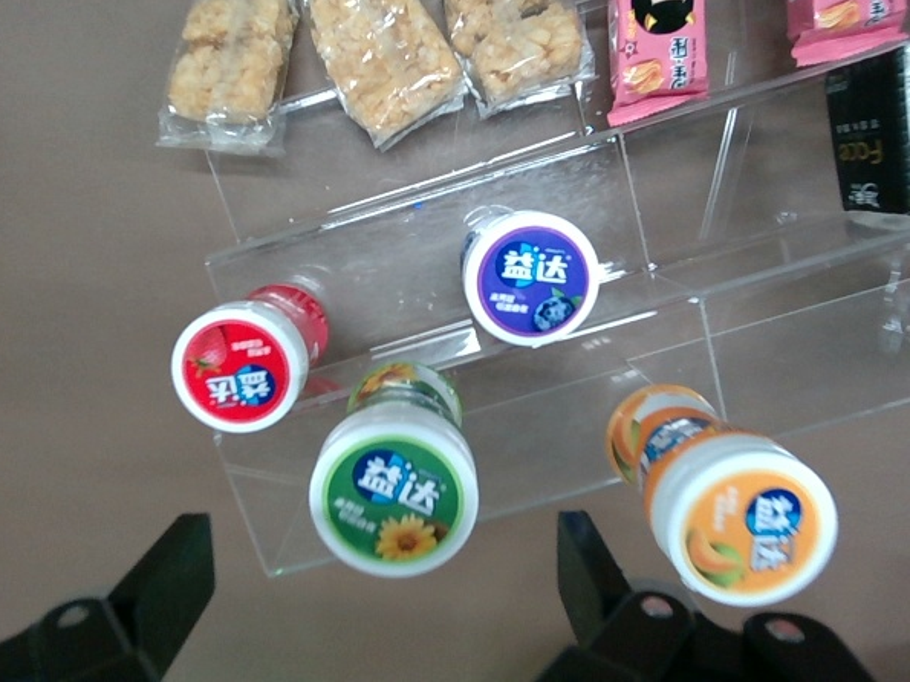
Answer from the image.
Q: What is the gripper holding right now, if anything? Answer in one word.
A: Nothing
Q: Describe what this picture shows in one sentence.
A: A black gripper is over a brownish surface with a clear plastic tiered rack, four white-lidded containers with red, purple, green and orange labels, and several packaged snacks.
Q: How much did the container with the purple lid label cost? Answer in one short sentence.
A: I can't tell its price from the photo.
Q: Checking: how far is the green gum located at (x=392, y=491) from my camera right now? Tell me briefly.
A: Roughly 18.7 cm from the viewpoint.
